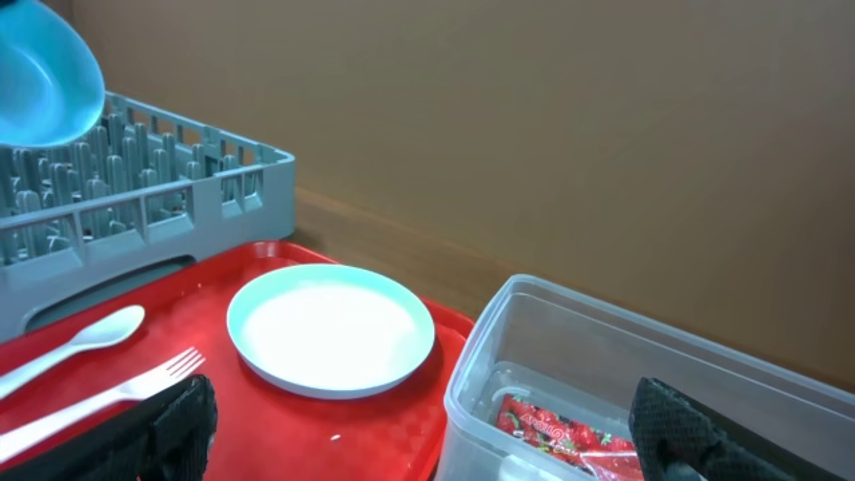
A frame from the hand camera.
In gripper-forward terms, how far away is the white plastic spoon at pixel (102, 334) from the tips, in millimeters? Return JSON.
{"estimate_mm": 198}

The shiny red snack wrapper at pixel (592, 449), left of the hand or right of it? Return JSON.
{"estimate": "right"}

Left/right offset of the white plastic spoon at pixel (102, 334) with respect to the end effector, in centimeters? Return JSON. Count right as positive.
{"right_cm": -25.0}

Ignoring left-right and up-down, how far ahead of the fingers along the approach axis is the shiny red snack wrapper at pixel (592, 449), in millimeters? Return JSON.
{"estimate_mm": 155}

